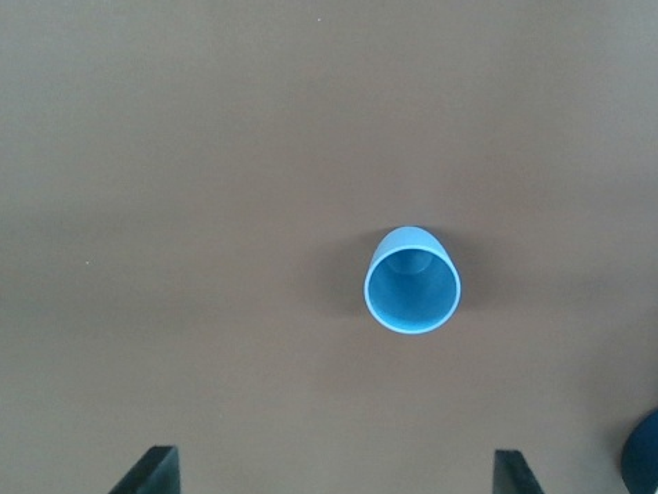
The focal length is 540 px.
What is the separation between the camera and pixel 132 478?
132 mm

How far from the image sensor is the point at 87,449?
25.49 inches

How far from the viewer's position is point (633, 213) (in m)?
0.493

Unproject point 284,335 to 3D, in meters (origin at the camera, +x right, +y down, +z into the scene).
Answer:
(-0.047, 0.095, 0.574)

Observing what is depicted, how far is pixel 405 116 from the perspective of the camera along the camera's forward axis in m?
0.492

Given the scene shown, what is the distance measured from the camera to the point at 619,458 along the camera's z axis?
577 millimetres

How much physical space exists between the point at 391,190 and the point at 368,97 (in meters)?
0.088

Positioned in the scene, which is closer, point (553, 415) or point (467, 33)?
point (467, 33)

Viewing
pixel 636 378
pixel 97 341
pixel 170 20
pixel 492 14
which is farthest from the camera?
pixel 97 341

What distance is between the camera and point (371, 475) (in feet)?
2.031

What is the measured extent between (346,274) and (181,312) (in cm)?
18.0

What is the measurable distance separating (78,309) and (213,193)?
203 millimetres

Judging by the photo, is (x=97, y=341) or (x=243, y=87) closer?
(x=243, y=87)

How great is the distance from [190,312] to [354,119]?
0.264 m

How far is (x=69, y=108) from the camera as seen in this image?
526 millimetres

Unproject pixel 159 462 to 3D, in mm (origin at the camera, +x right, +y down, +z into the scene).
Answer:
(-43, 56, 140)

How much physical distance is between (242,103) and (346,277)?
0.194m

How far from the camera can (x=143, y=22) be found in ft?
1.622

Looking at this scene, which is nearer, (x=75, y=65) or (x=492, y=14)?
(x=492, y=14)

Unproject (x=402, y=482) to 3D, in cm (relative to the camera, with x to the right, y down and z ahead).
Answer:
(8.8, 27.9, 61.7)

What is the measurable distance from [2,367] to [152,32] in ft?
1.337

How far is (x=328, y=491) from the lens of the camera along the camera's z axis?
632mm

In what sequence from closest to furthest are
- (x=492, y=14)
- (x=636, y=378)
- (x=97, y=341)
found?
(x=492, y=14) → (x=636, y=378) → (x=97, y=341)
